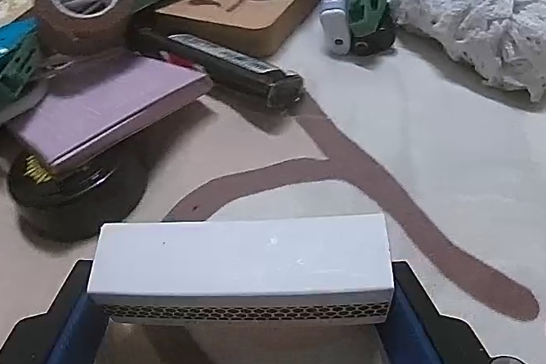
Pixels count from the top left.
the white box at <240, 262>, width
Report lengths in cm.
approx. 2.2 centimetres
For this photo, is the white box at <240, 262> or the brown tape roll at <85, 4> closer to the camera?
the white box
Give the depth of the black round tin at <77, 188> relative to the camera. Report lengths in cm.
approx. 15.1 centimetres
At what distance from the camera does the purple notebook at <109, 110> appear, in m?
approx. 0.170 metres
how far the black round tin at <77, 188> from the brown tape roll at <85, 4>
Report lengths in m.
approx. 0.082 metres
